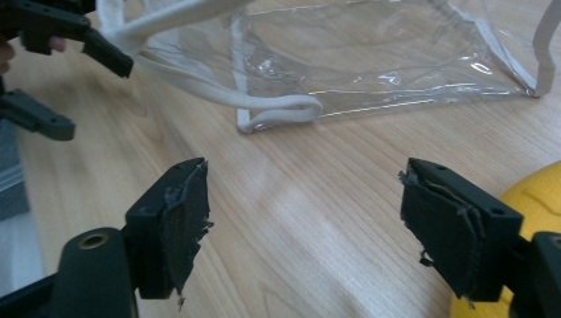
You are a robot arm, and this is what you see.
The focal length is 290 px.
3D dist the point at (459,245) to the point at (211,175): 163 millimetres.
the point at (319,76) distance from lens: 263 millimetres.
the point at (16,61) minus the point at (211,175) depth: 114 millimetres.
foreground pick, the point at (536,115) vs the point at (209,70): The point at (536,115).
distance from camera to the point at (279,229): 177 millimetres.
